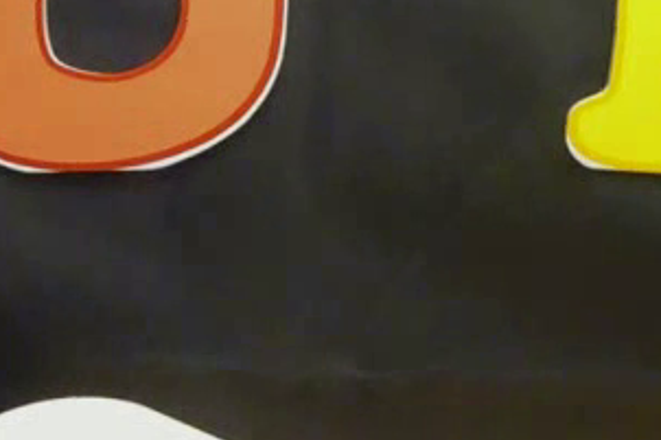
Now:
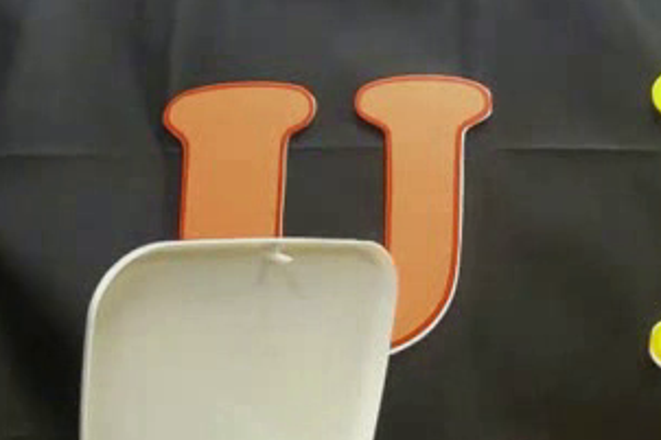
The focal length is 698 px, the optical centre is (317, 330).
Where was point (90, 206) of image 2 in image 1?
out of view
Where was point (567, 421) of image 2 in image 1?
[451, 238]
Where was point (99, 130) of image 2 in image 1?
out of view
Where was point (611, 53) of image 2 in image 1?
out of view
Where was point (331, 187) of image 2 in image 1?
out of view
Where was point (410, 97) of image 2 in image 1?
out of view
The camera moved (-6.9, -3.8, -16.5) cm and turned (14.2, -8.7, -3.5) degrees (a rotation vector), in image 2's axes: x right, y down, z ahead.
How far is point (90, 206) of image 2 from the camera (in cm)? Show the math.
Same point in image 1: out of view, so can't triangulate
Depth by eye ≈ 64.8 cm
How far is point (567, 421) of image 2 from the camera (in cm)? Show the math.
Same point in image 1: (451, 238)
Lens distortion: too large to triangulate
Depth by eye ≈ 56.7 cm
